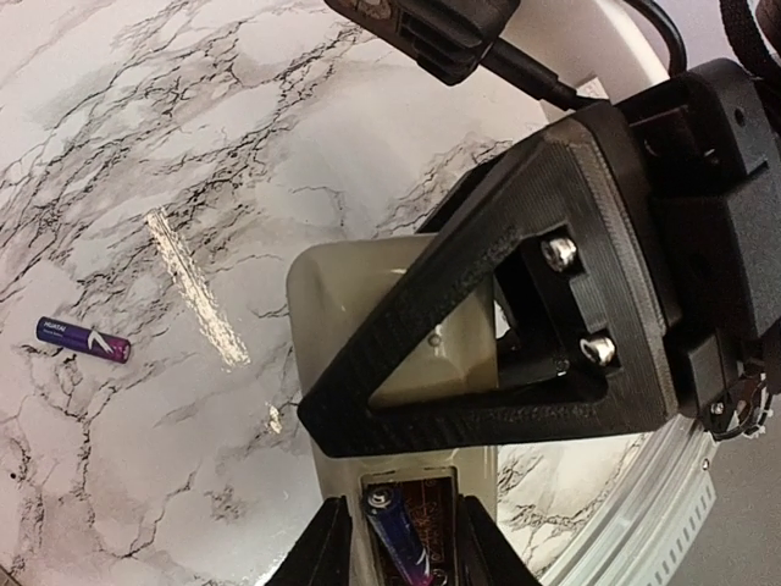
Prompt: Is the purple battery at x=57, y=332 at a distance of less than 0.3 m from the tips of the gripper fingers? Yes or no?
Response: yes

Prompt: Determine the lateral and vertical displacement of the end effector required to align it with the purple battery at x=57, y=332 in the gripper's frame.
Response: 0.138 m to the left, 0.024 m up

